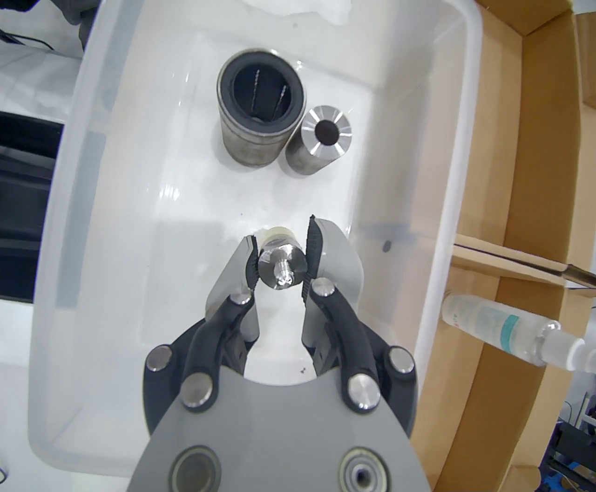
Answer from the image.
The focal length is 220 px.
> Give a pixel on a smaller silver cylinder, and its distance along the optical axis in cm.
320,141, 15.9 cm
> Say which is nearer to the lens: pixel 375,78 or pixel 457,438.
Between pixel 457,438 and pixel 375,78, the nearer to the camera turns out to be pixel 375,78.
